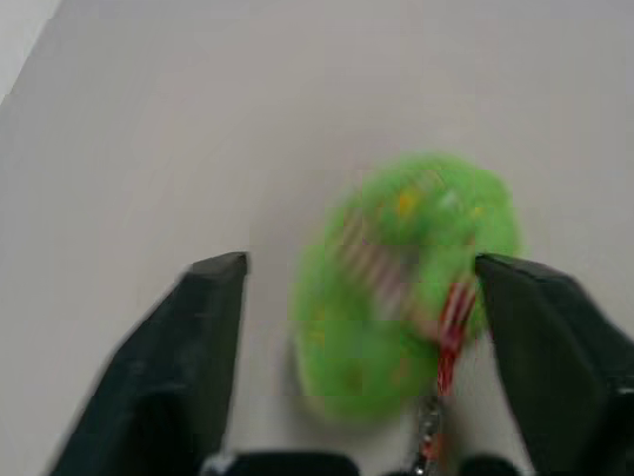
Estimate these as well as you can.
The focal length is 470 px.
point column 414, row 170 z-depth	128 millimetres
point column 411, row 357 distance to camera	118 millimetres
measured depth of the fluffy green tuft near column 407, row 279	122 millimetres
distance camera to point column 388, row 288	124 millimetres
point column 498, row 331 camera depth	94 millimetres
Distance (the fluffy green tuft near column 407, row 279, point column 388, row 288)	6 millimetres
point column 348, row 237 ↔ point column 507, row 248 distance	43 millimetres
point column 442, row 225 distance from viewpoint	118 millimetres
